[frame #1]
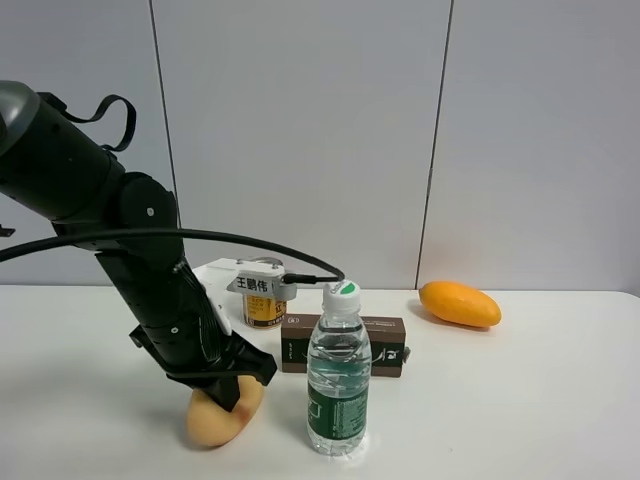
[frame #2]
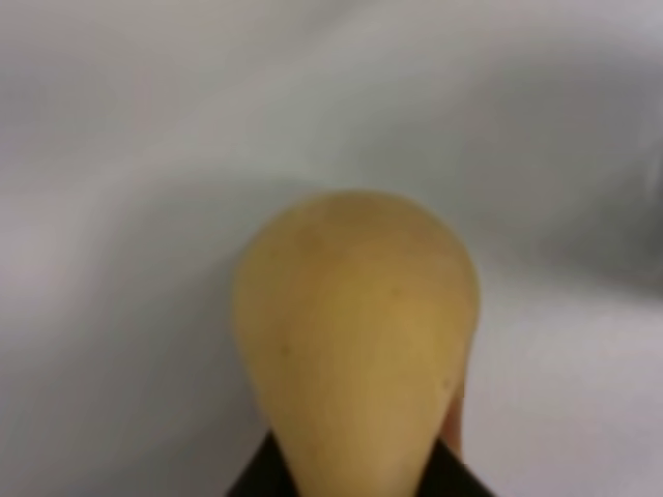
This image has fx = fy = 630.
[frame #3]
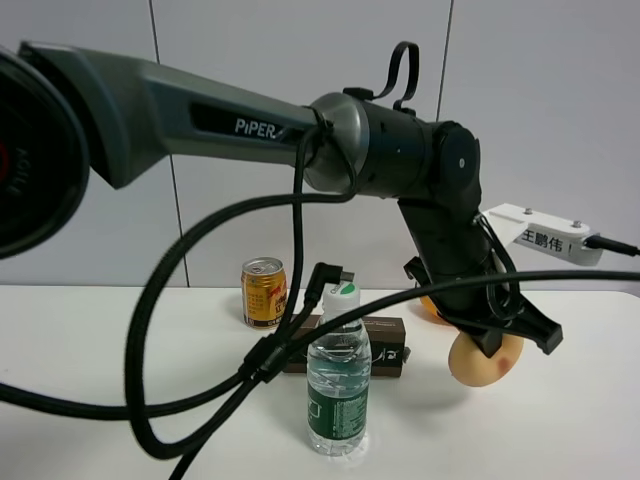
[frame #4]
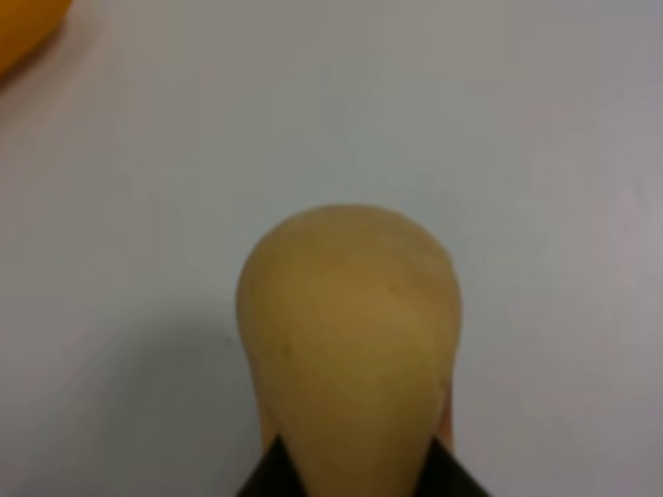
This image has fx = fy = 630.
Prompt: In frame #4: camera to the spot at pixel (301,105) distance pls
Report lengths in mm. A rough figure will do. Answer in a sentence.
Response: It's roughly 204 millimeters from the lens.

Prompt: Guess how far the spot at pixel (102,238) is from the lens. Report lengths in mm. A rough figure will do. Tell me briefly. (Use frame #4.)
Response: Close to 191 millimeters.

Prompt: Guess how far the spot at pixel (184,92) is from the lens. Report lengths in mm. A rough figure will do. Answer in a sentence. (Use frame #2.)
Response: I'd say 115 millimeters.

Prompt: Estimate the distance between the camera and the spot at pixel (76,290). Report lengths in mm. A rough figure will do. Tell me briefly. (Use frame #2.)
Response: Looks like 118 millimeters.

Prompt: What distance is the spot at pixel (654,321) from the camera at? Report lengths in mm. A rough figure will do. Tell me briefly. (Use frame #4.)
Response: Roughly 189 millimeters.

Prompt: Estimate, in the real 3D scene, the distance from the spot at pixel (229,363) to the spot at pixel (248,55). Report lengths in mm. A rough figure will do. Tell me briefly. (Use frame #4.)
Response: About 100 millimeters apart.

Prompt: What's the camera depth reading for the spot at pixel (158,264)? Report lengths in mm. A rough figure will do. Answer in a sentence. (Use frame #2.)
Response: The spot at pixel (158,264) sits about 119 millimeters away.

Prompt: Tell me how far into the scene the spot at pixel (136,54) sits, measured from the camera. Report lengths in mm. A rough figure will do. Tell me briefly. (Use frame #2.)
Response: Roughly 114 millimeters.

